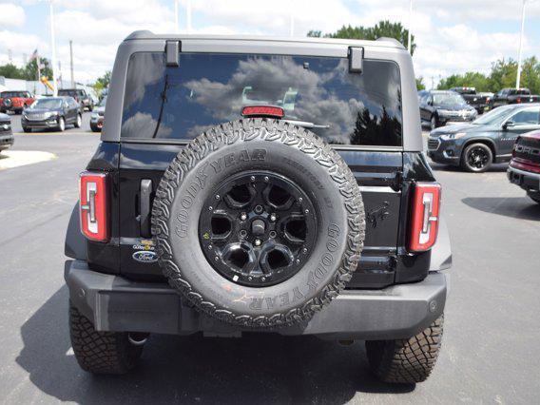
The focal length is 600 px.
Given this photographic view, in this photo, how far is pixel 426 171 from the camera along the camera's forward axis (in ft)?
10.4

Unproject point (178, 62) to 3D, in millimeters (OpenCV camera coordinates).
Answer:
(-485, -741, 3178)

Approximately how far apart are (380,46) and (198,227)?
4.55 feet

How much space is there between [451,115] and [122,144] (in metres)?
24.8

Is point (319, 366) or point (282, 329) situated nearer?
point (282, 329)

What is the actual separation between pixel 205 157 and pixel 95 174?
0.71 m

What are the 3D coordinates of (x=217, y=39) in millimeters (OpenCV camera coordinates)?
(-281, -868, 3206)

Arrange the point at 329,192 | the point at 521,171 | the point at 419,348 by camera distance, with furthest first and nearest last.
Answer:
the point at 521,171, the point at 419,348, the point at 329,192

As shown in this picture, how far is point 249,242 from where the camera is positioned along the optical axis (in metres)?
2.83

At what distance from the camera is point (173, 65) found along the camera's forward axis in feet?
10.4

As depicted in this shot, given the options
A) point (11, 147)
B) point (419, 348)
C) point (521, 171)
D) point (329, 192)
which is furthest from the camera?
point (11, 147)

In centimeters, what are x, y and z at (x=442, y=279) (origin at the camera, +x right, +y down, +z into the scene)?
(94, 42, 332)

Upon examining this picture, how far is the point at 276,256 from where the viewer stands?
9.60 feet

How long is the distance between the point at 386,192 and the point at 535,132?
7.59 meters

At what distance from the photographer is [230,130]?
9.07 ft

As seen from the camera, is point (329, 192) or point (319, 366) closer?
point (329, 192)

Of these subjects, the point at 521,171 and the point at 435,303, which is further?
the point at 521,171

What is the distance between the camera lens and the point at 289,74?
320 centimetres

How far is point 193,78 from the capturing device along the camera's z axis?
319cm

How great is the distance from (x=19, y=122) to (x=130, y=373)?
3566cm

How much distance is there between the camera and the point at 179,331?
120 inches

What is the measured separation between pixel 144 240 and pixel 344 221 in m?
1.06

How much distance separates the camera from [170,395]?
135 inches
